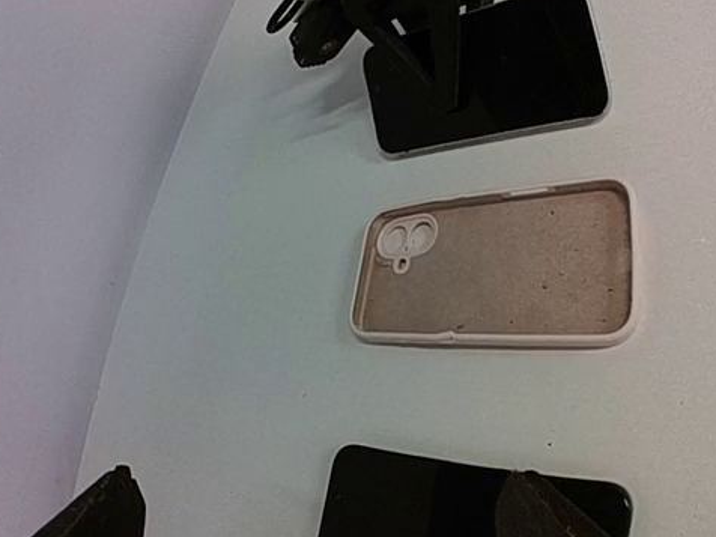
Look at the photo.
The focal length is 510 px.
Please report the distance between the lens and point <220, 453>. [centimetres] Tell me briefly. Point <220, 453> is at a depth of 32.1 cm.
In terms of distance from the camera, by what margin does point <145, 71> exceed point <206, 441>? [centimetres] Tell me briefly. The depth of point <145, 71> exceeds that of point <206, 441> by 21.6 cm.
What distance is point <614, 411> from the camera at? [centimetres] Tell me briefly. Point <614, 411> has a depth from the camera of 18.5 cm.
Tell which is farther away: point <360, 303> or point <549, 11>. Tell me briefly. Of point <360, 303> and point <549, 11>, the more remote from the camera is point <360, 303>.
how far away is point <59, 327> from point <145, 71>
[centimetres] Tell me briefly. The vector from point <145, 71> to point <59, 327> has a length of 31.8 cm.
Give the depth of point <59, 327> relative to the camera. [centimetres] Tell me briefly. Point <59, 327> is at a depth of 46.5 cm.
In three-dimensional space, how far apart are point <220, 453> and point <614, 411>? [centimetres] Tell me briefly. The straight-line distance between point <220, 453> and point <614, 411> is 24.7 cm.
